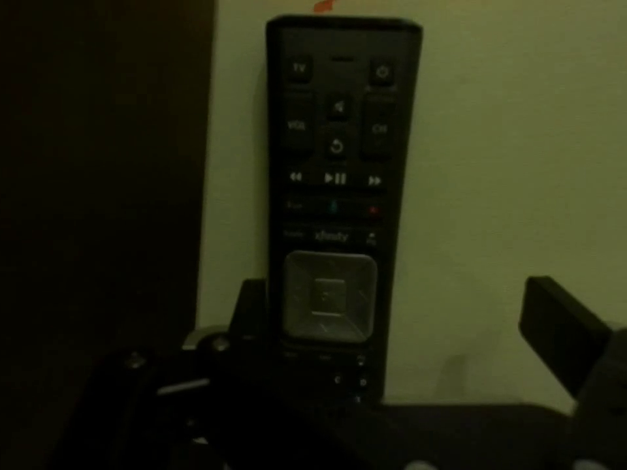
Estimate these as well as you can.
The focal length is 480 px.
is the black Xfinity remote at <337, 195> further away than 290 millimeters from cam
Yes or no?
No.
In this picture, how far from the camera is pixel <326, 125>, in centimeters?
15.0 centimeters.
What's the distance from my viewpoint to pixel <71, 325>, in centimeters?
21.0 centimeters.
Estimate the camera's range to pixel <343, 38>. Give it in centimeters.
14.3 centimeters.
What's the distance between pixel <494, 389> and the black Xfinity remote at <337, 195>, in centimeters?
10.9 centimeters.
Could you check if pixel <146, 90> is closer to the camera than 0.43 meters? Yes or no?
Yes.
